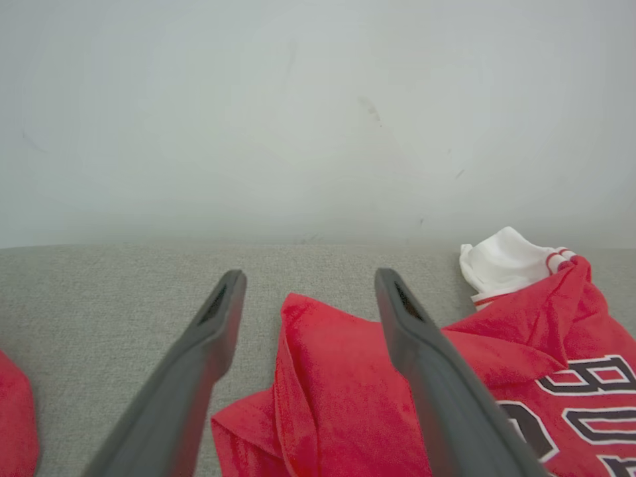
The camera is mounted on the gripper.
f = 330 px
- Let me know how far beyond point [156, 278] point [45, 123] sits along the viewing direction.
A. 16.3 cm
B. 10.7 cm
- B. 10.7 cm
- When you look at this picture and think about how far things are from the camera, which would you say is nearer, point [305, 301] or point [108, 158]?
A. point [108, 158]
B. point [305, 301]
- B. point [305, 301]
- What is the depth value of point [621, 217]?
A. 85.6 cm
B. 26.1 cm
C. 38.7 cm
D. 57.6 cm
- D. 57.6 cm
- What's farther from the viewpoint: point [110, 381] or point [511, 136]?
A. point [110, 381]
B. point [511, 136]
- B. point [511, 136]
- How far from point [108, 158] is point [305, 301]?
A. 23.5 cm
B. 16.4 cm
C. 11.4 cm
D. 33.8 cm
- D. 33.8 cm
